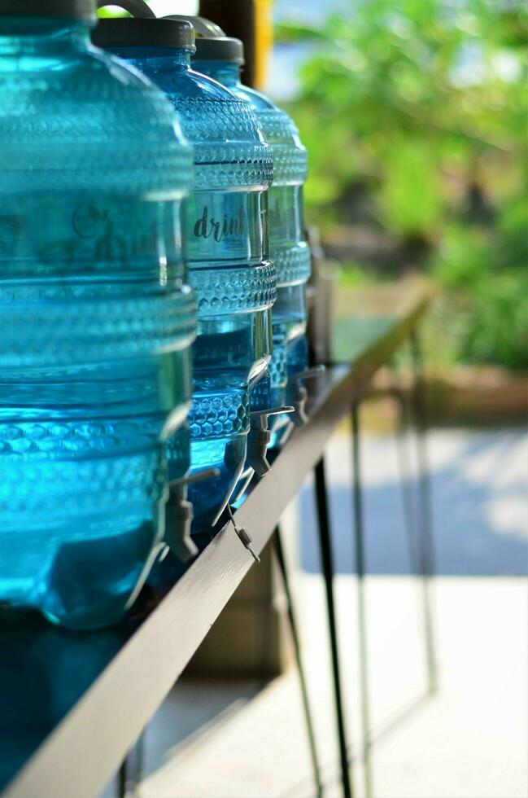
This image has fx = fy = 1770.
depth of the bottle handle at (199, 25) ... 156 cm.
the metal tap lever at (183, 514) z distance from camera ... 123 cm.
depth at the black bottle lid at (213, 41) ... 155 cm.
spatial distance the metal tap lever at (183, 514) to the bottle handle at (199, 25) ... 52 cm.
